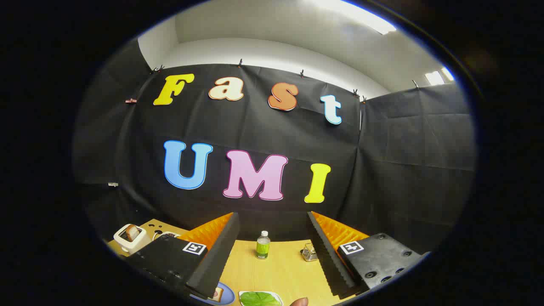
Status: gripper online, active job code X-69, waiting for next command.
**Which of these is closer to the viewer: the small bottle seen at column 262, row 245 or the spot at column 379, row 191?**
The small bottle seen at column 262, row 245.

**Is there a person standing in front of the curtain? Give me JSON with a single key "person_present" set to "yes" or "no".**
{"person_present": "no"}

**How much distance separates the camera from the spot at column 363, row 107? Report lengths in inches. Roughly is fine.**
Approximately 42in.

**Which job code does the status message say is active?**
The active job code is X-69.

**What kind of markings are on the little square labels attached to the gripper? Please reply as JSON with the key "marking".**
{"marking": "black-and-white square marker pattern"}

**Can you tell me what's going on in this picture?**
A fisheye view shows a two-jawed gripper over a wooden table with a few small items on it, in front of a dark curtain decorated with big colorful letters.

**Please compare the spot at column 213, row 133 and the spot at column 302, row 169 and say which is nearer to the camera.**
The spot at column 213, row 133.

